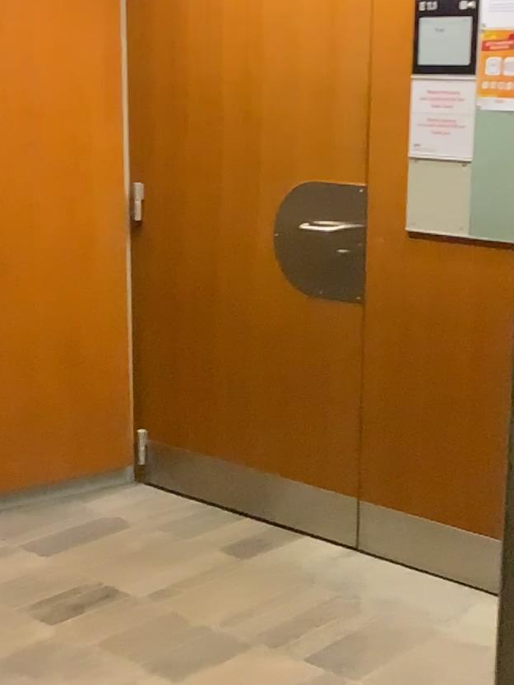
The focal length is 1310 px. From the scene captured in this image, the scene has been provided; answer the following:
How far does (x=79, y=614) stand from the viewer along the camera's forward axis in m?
3.58

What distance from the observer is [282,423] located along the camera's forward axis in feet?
13.8

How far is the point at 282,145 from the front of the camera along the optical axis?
4.02m

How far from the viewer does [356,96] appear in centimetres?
380

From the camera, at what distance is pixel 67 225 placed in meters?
4.38

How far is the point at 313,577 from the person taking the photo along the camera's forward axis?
388cm

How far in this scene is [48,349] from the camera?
4.43 metres

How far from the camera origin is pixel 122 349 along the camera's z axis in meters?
4.64

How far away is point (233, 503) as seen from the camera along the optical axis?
4394 millimetres

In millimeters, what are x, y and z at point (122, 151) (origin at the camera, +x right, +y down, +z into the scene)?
(-462, -653, 4509)
